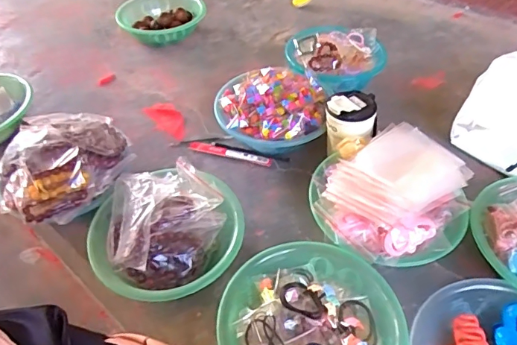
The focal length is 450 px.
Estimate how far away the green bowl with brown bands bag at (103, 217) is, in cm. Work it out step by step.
Endpoints: (87, 236), (244, 236)
True span ≈ 25.1 cm
Apparent span = 244 - 87 = 157 px
Depth = focal length × true span / apparent span = 450 × 25.1 / 157 = 71.9 cm
